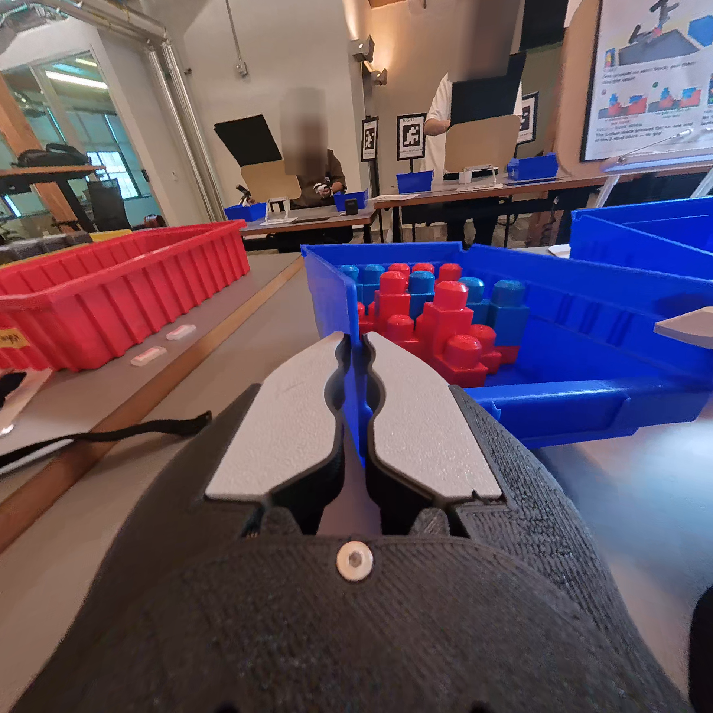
So how far away from us is the glazed partition at column 77, row 127 in this picture (centimeters)? 419cm
Compute the depth of the blue bin at column 578, row 401 in camera coordinates. Measure in centimeters. 15cm
For this image, determine the depth of the lit wall lamp at column 366, row 48. Measure in centimeters. 377cm
what is distance of the red tray at column 127, row 285 to the camera
Measure in centimeters. 39cm
